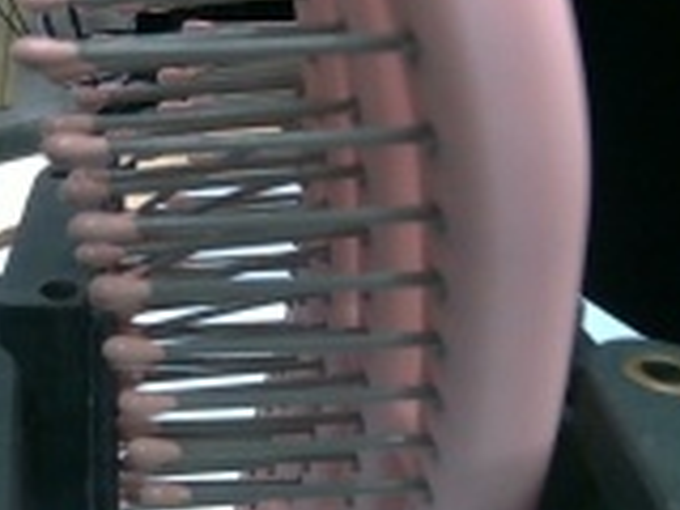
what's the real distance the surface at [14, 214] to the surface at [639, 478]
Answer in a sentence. The distance from the surface at [14, 214] to the surface at [639, 478] is 19.5 in.
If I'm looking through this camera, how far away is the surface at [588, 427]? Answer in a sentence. The range from the camera to the surface at [588, 427] is 3.1 in.
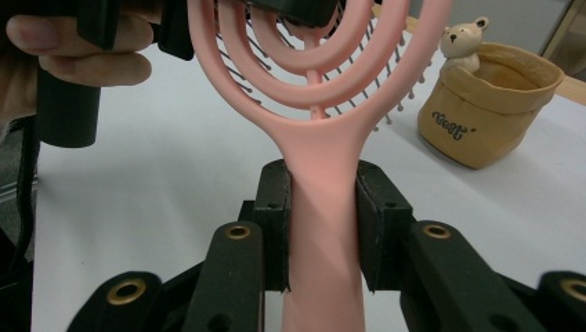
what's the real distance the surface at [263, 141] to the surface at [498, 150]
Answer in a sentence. The distance from the surface at [263, 141] to the surface at [498, 150] is 7.9 in.
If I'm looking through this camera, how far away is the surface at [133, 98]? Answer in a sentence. The range from the camera to the surface at [133, 98] is 14.1 in.
